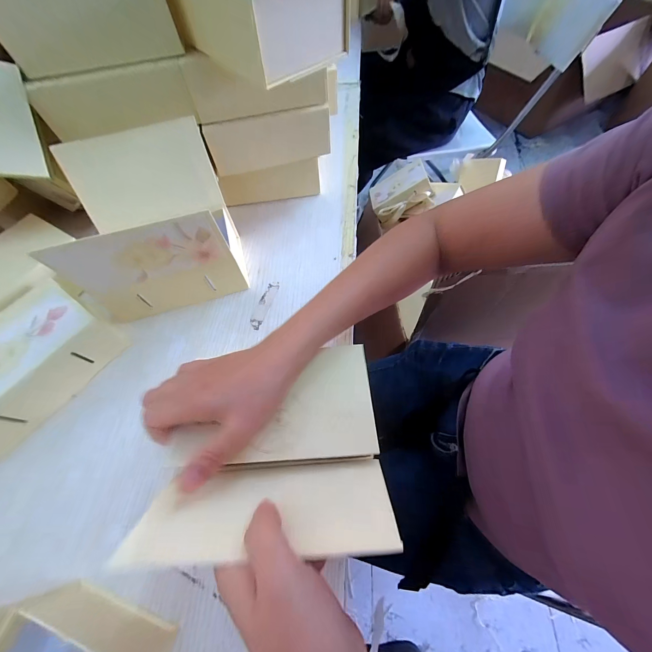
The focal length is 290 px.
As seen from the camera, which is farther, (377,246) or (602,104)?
(602,104)

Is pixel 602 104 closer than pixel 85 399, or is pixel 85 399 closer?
pixel 85 399

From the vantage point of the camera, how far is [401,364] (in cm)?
52.7

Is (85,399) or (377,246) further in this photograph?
(85,399)

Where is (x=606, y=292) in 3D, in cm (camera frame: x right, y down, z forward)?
(17.4, -2.1, 17.8)

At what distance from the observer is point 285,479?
0.207m

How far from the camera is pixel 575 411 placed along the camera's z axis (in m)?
0.188

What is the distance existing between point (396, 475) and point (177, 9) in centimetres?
60.4

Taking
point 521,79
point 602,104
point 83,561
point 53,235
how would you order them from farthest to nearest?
point 602,104, point 521,79, point 53,235, point 83,561

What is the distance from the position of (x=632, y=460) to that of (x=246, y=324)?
0.343m

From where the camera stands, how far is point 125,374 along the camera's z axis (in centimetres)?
33.5

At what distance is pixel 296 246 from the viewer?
0.412m

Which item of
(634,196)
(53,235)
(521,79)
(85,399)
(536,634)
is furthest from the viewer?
(521,79)

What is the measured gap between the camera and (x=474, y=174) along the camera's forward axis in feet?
2.575

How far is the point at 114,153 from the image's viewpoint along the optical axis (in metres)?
0.323

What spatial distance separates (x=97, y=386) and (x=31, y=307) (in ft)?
0.350

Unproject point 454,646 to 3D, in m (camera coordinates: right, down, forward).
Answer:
(0.326, 0.814, 0.729)

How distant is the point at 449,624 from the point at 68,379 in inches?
41.00

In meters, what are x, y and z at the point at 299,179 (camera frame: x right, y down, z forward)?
(-0.040, -0.222, 0.433)

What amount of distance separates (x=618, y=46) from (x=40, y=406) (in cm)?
254.0

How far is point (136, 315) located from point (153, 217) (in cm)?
12.8

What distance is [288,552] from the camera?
0.486 ft

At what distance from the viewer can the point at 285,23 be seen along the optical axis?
26.5 centimetres
